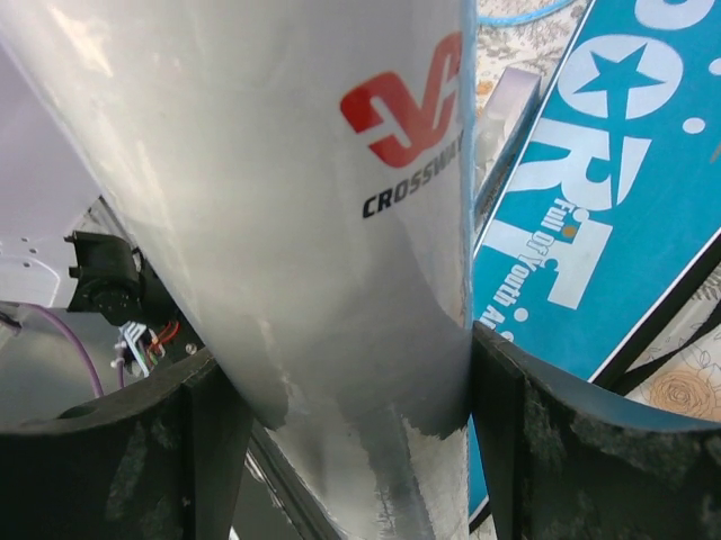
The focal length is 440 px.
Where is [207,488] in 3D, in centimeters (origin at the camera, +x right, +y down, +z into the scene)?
(-3.6, 4.9, 10.0)

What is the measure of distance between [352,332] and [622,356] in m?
0.34

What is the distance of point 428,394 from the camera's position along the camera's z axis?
0.317 feet

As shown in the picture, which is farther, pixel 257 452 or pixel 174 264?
pixel 257 452

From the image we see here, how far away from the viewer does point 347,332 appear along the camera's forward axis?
0.07m

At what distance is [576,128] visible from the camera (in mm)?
419

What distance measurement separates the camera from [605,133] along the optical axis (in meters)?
0.41

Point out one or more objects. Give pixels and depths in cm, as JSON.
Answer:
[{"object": "tube", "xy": [282, 203], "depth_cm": 5.8}]

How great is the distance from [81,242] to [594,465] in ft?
1.75

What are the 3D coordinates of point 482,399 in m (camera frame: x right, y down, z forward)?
(0.034, 0.036, 0.126)

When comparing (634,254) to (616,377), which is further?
(634,254)

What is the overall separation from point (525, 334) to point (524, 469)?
0.991ft

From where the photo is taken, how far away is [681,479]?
0.167 ft

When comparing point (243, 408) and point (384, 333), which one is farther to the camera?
point (243, 408)

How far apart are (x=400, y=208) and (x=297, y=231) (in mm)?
15

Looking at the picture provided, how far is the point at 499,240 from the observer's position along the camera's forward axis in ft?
1.36

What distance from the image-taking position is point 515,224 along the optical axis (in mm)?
414

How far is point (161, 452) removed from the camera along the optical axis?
0.08 metres
